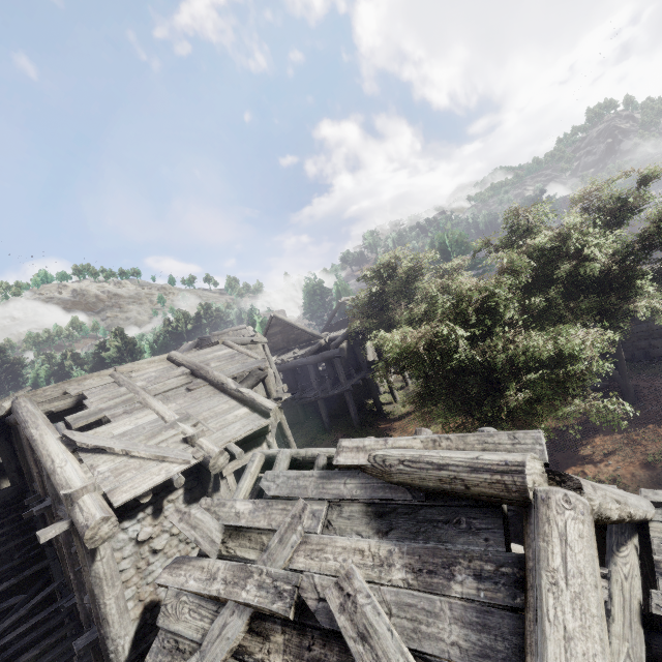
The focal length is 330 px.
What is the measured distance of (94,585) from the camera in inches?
254

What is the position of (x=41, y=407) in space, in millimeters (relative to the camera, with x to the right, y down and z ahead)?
(-11928, 3137, 13656)

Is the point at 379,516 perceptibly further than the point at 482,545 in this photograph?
Yes

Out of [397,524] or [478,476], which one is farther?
[397,524]

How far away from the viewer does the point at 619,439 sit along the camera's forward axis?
11.4 m

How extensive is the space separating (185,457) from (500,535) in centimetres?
715

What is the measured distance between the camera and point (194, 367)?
12.1m

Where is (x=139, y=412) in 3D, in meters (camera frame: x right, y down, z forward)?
(-5.66, 2.39, 9.76)

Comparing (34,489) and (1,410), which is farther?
(34,489)

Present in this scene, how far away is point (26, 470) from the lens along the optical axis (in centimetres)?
1139

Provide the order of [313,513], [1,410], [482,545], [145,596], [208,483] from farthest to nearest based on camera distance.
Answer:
[1,410], [208,483], [145,596], [313,513], [482,545]

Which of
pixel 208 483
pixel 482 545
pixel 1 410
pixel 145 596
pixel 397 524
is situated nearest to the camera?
pixel 482 545

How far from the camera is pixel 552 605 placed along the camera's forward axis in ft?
7.32

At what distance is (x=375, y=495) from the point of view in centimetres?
383

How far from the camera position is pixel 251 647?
3334 mm

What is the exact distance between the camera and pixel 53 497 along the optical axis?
819 cm

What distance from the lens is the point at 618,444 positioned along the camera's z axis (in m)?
11.2

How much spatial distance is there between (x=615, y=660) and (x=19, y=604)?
795 inches

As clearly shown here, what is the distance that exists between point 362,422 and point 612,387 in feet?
41.2

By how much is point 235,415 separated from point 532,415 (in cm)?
800

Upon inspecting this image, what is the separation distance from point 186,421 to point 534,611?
8.85m

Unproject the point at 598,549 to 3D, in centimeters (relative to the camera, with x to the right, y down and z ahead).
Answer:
(562, 460, 696)

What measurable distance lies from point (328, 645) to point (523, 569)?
1.86 meters
